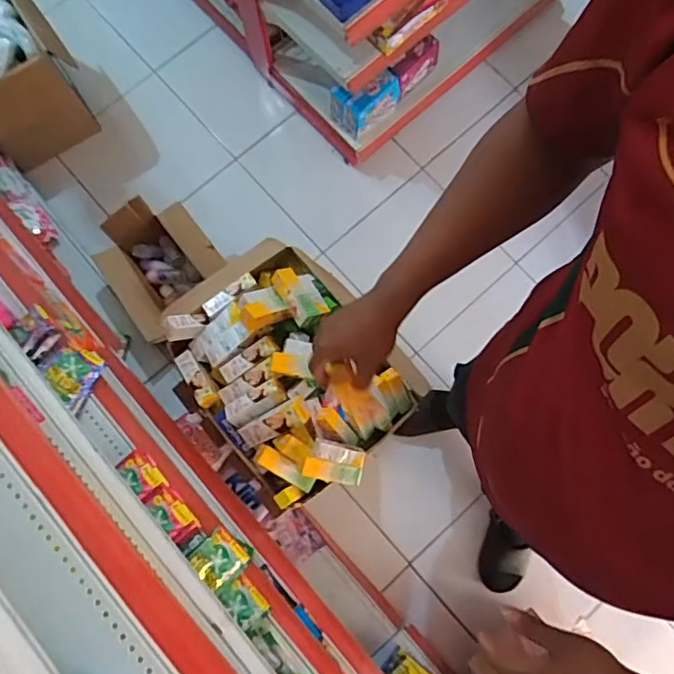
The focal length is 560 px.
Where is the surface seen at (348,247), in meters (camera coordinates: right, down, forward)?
(0.032, -0.261, 1.631)

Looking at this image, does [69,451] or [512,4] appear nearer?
[69,451]

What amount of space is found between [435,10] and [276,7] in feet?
1.236

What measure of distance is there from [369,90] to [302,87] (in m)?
0.279

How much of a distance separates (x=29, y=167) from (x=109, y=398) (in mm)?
1044

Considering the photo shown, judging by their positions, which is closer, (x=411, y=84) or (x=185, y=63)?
(x=411, y=84)

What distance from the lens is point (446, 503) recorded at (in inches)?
59.52

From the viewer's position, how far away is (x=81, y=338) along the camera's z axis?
110.9 cm

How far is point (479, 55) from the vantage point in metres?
1.619

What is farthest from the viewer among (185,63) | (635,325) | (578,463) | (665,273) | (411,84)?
(185,63)

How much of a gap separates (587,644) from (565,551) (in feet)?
0.380

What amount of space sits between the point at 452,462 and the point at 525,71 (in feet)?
3.902

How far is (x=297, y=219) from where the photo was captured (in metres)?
1.628

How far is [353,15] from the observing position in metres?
1.126

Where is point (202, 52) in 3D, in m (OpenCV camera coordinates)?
(-0.417, -0.882, 1.731)

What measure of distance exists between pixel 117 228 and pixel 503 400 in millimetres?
1162

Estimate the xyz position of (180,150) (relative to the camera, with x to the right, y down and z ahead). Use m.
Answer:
(-0.470, -0.561, 1.677)

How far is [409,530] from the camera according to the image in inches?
58.54

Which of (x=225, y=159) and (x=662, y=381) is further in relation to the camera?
(x=225, y=159)

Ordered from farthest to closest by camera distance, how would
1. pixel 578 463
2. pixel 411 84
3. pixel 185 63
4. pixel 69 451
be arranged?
pixel 185 63, pixel 411 84, pixel 69 451, pixel 578 463

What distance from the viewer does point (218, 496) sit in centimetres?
111.5

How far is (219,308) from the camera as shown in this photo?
1.011m

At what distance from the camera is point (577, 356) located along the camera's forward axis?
1.348ft
